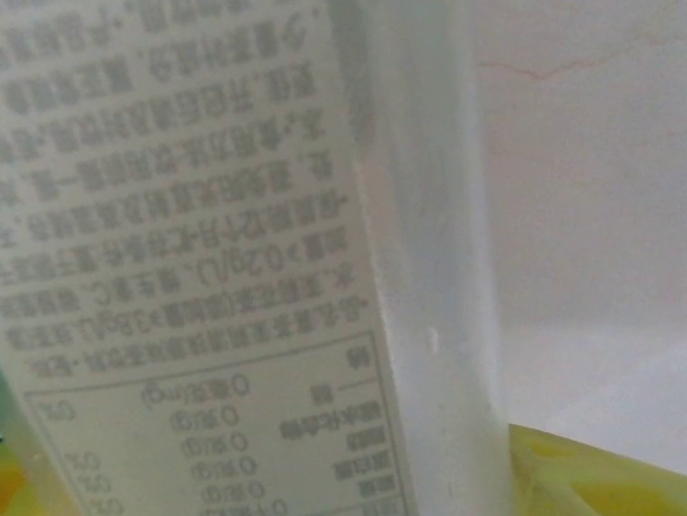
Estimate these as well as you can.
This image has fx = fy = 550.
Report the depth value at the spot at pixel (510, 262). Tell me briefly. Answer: It's 10.9 cm away.
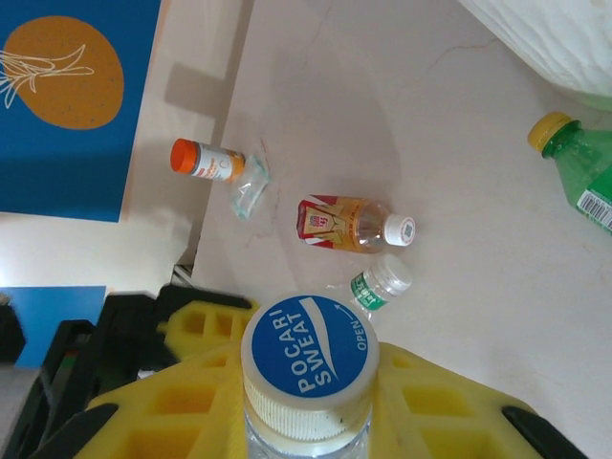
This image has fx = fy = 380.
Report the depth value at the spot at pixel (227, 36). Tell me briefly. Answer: It's 71.6 cm away.
